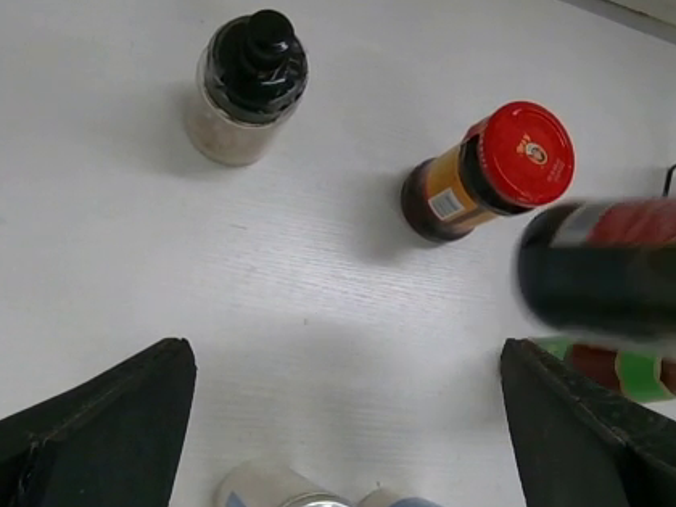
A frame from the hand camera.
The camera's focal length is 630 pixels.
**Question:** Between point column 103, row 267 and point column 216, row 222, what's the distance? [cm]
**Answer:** 8.0

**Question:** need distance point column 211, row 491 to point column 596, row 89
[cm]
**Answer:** 47.7

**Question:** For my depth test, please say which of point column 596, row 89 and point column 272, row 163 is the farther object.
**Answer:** point column 596, row 89

